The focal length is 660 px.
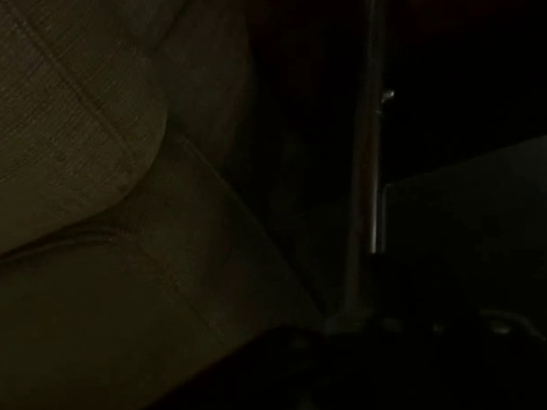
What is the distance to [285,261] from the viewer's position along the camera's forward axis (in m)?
0.684

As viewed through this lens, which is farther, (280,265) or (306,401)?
(280,265)

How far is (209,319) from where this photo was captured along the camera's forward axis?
0.590 m

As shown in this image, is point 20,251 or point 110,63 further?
point 20,251

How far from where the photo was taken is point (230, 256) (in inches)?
23.92

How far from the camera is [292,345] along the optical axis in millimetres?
117

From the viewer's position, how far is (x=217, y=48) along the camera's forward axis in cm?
72.4

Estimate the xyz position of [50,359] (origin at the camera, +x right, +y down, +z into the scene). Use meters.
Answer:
(-0.223, 0.155, 0.657)

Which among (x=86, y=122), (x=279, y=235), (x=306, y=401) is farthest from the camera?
(x=279, y=235)

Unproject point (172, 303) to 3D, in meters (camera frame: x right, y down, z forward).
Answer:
(-0.088, 0.086, 0.571)

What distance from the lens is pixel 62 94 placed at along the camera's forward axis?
1.477 ft

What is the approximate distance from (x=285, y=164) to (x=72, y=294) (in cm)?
31.9

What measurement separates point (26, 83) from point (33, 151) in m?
0.050

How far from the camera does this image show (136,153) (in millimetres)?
508

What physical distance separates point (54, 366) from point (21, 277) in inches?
5.52

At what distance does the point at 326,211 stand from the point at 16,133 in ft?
0.721

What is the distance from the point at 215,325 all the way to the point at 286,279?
0.114 m

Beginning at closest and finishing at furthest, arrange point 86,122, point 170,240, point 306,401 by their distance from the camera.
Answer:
point 306,401, point 86,122, point 170,240

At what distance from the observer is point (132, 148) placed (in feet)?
1.647

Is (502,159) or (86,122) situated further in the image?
(86,122)

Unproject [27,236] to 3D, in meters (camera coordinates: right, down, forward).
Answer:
(-0.198, 0.026, 0.533)

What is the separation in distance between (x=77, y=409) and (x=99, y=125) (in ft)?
1.289

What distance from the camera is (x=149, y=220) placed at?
0.541m
